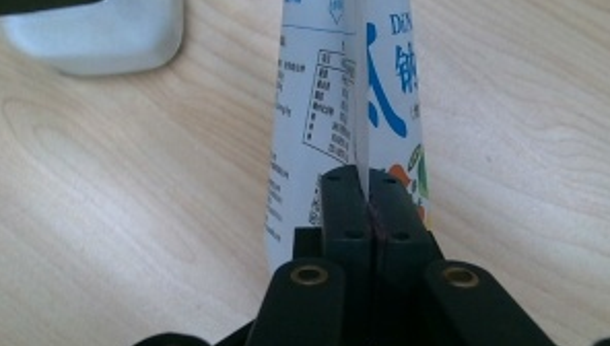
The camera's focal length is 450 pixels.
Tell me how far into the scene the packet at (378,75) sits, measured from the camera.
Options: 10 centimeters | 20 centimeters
10 centimeters

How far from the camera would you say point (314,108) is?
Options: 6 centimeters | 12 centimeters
12 centimeters

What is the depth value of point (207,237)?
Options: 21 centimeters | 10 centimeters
21 centimeters

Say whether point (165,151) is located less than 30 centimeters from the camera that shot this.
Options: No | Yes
Yes

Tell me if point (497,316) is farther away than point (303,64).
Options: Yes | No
No

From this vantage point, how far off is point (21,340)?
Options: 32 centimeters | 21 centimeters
21 centimeters

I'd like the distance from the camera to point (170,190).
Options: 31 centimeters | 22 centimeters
22 centimeters

